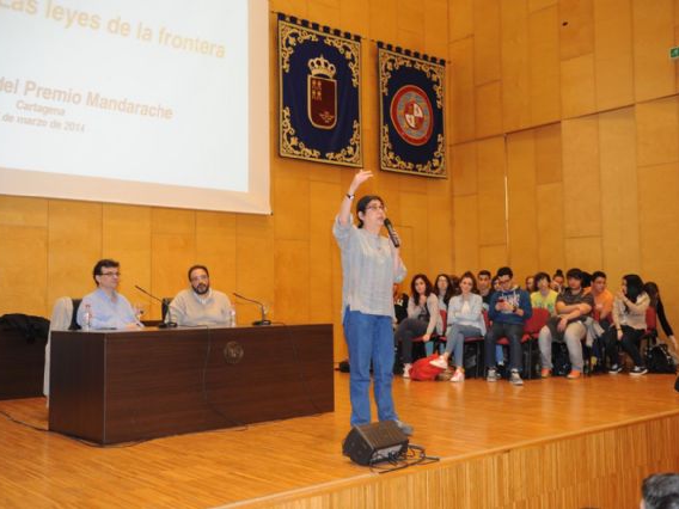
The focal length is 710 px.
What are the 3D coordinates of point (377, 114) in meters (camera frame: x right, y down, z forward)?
(0.50, -1.87, 9.44)

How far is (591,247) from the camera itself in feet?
27.8

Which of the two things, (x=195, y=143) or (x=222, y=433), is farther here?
(x=195, y=143)

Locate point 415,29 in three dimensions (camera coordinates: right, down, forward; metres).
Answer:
(1.07, -3.17, 9.95)

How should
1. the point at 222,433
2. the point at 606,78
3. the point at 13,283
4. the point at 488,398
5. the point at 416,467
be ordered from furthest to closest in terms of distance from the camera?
the point at 606,78, the point at 13,283, the point at 488,398, the point at 222,433, the point at 416,467

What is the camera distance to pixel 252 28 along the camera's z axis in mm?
8071

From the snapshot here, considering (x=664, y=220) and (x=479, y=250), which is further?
(x=479, y=250)

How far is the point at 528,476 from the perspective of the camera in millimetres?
3628

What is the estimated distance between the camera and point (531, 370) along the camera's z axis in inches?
271

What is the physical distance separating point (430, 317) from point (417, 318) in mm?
195

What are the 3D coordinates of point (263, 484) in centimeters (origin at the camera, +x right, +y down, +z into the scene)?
(-32, 97, 299)

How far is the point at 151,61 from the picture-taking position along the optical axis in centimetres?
714

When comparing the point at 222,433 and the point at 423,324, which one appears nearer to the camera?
the point at 222,433

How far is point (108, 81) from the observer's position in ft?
22.4

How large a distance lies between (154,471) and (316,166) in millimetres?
5944

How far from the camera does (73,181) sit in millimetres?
6723

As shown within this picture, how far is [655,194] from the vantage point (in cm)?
790

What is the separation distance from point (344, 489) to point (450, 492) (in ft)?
2.01

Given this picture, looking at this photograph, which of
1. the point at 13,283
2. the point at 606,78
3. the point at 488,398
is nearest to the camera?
the point at 488,398

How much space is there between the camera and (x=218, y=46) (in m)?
7.69

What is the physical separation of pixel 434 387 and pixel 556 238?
11.5 ft

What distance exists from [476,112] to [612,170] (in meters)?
2.27

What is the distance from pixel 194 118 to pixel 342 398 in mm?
3479
